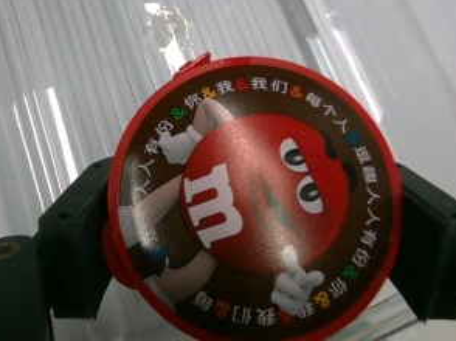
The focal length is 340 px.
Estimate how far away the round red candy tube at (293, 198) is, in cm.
6.5
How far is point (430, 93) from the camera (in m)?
0.177
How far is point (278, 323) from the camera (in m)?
0.058
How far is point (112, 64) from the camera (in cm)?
16.1
